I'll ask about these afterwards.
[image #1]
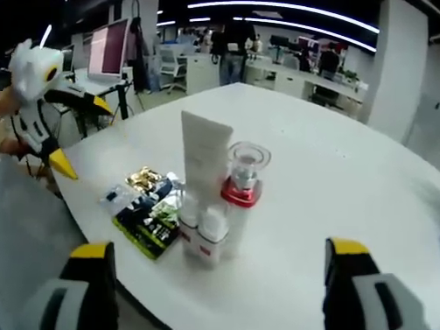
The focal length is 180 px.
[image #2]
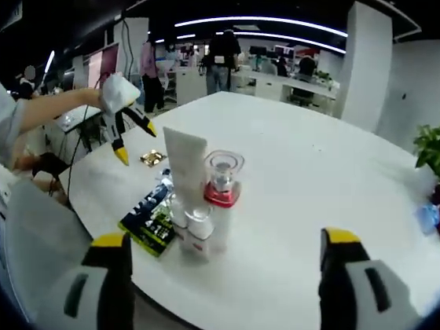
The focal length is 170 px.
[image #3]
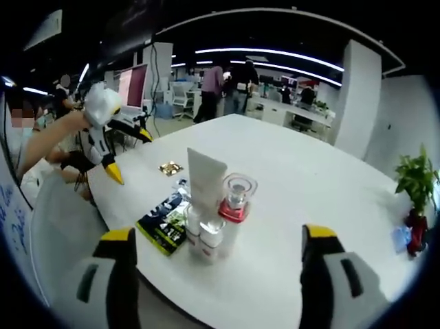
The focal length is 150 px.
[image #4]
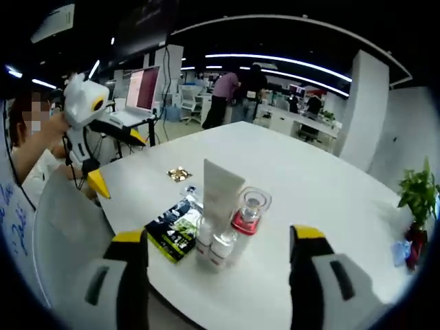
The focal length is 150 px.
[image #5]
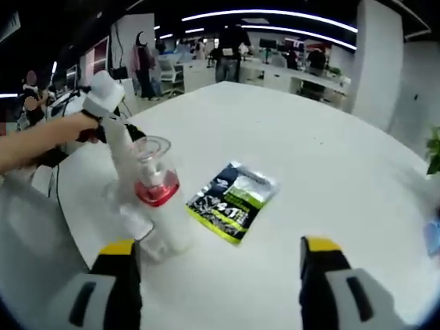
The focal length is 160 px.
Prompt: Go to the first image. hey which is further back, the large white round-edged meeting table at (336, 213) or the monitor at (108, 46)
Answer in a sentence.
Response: Of the large white round-edged meeting table at (336, 213) and the monitor at (108, 46), the more remote from the camera is the monitor.

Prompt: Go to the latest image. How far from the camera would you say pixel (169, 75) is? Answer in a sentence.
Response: The z-distance from the camera to pixel (169, 75) is 293.7 centimeters.

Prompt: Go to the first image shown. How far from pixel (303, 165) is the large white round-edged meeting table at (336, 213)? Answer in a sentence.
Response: The large white round-edged meeting table at (336, 213) and pixel (303, 165) sit about 16.4 centimeters from each other.

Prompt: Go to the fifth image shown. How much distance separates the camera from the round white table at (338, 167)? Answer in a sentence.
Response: The round white table at (338, 167) is at a depth of 34.9 centimeters.

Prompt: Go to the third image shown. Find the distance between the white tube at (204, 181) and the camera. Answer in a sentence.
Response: The distance between the camera and the white tube at (204, 181) comes out to 18.2 centimeters.

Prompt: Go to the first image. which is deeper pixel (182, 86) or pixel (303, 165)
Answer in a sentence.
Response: In terms of distance to the camera, between pixel (182, 86) and pixel (303, 165) the larger belongs to pixel (182, 86).

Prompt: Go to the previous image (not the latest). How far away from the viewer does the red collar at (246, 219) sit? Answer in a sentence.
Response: From where the picture was taken, the red collar at (246, 219) is about 17.0 centimeters away.

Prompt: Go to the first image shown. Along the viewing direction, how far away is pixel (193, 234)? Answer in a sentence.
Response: The estimated depth of pixel (193, 234) from the camera is 19.7 centimeters.

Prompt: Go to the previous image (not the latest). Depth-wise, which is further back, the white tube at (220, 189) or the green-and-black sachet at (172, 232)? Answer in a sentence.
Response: Of the white tube at (220, 189) and the green-and-black sachet at (172, 232), the one sitting further away is the green-and-black sachet.

